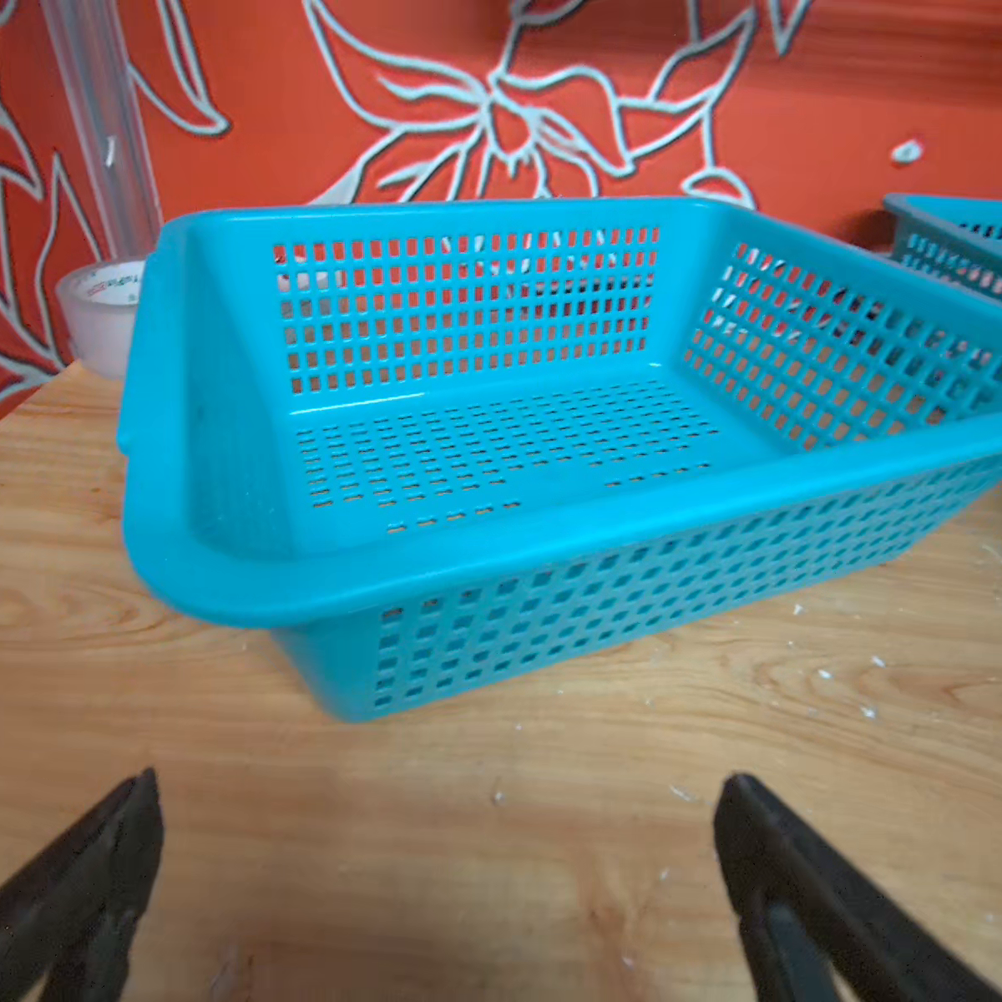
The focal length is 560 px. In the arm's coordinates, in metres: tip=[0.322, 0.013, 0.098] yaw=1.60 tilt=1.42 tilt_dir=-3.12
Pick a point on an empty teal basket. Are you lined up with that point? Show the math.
Empty teal basket: pixel (584, 528)
Where the gripper would land if it went straight down: (426, 982)
Offset right in the image ≈ 0.031 m
Offset up in the image ≈ 0.048 m
Image right, in the arm's axes = (cos(yaw), sin(yaw)) = (cos(1.60), sin(1.60)) = (-0.029, 1.000)
Image up, in the arm's axes = (-sin(yaw), cos(yaw)) = (-1.000, -0.029)
Move = offset right · image right + offset up · image up = 0.031 · (-0.029, 1.000) + 0.048 · (-1.000, -0.029) = (-0.049, 0.030) m
New position = tip + move = (0.322, 0.013) + (-0.049, 0.030) = (0.273, 0.043) m
Length of the move = √((-0.049)² + 0.030²) = 0.057 m
Lined up (within 0.02 m)? 0.057 ≥ 0.02, so no
